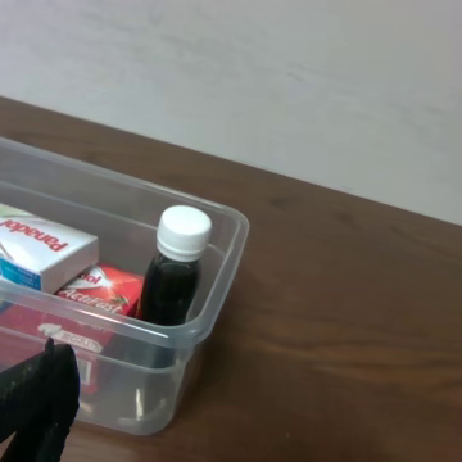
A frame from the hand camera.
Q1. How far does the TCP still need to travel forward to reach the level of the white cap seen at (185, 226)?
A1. 14.2 cm.

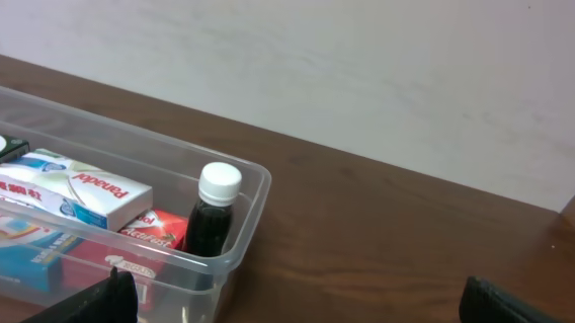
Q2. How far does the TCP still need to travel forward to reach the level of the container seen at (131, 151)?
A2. 21.0 cm.

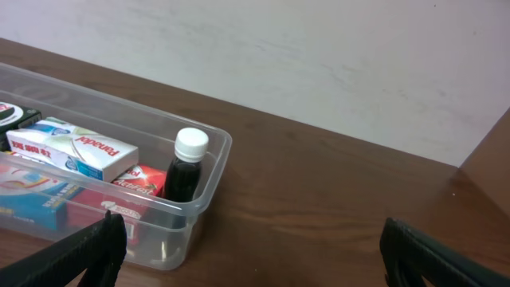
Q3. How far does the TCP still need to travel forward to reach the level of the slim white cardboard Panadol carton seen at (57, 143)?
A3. 16.2 cm.

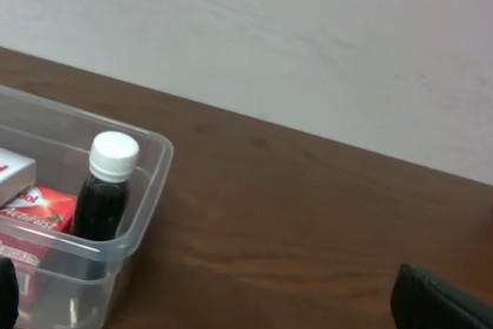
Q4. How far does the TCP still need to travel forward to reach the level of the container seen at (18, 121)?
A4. 21.0 cm.

